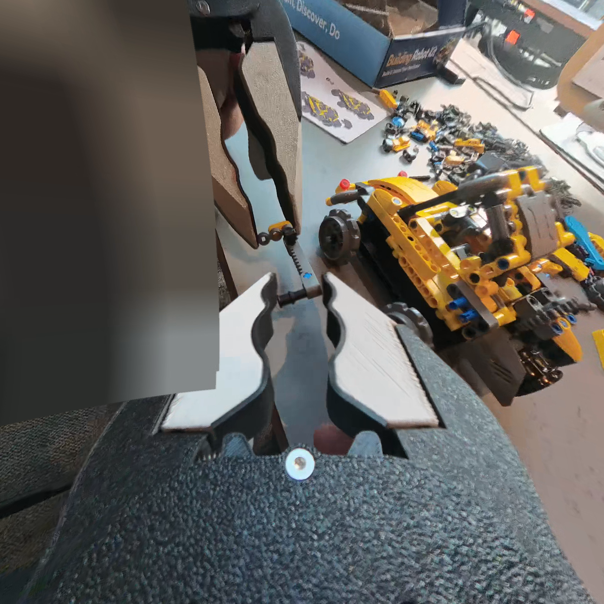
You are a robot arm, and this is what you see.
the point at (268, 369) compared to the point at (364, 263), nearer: The point at (268, 369)
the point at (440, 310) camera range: 15.0 cm
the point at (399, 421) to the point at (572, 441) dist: 20.3 cm
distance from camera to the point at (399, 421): 6.4 cm
